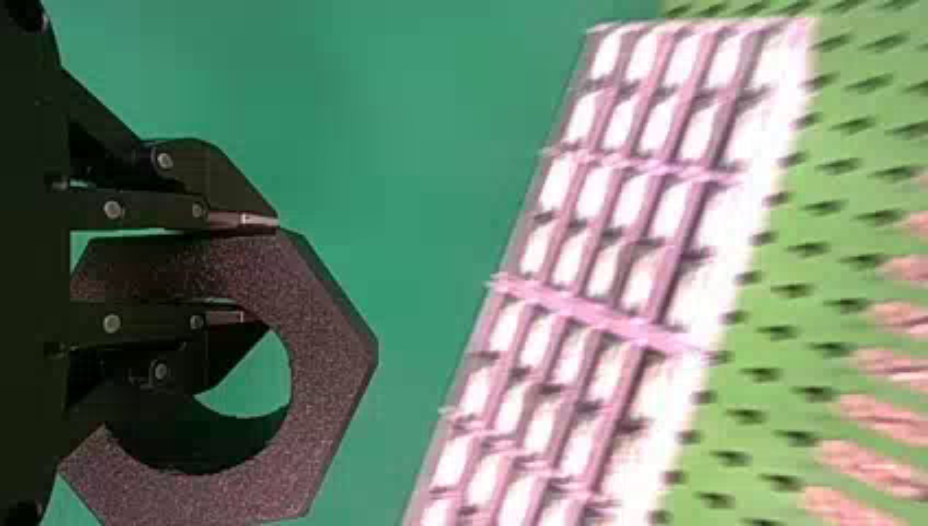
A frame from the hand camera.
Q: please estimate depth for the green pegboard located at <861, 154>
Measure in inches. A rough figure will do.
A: 20 inches
